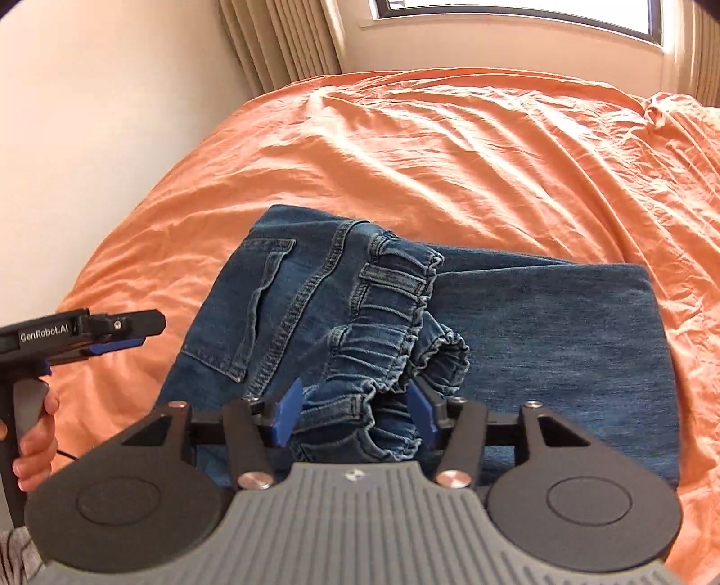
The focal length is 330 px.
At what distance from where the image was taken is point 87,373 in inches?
12.91

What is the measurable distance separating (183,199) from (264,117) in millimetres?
349

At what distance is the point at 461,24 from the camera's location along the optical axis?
1.01m

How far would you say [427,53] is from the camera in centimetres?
116.2

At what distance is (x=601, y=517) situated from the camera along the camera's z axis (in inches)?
1.49

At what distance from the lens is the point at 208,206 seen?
47.4 centimetres

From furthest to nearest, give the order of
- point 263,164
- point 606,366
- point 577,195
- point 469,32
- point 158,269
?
point 469,32
point 263,164
point 158,269
point 577,195
point 606,366

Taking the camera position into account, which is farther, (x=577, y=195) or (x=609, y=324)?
(x=577, y=195)

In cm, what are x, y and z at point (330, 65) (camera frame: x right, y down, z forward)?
(-13.0, -107.7, 123.3)

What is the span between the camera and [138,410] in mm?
284

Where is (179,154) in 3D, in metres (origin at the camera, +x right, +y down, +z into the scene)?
(-0.752, -0.624, 1.149)

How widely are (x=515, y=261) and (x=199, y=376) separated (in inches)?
12.29

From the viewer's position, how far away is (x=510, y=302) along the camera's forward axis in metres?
0.28

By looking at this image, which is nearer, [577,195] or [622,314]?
[622,314]

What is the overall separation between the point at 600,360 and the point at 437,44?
58.69 inches

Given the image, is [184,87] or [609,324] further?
[184,87]

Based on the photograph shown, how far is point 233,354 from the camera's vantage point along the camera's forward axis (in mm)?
269

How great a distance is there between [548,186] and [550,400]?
29.6 cm

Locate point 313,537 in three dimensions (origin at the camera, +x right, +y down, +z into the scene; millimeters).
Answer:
(-7, 37, 42)

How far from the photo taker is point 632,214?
1.005ft

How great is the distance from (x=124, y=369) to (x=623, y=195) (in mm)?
671

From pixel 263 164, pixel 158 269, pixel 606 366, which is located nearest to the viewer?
pixel 606 366

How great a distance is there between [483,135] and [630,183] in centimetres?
25.4
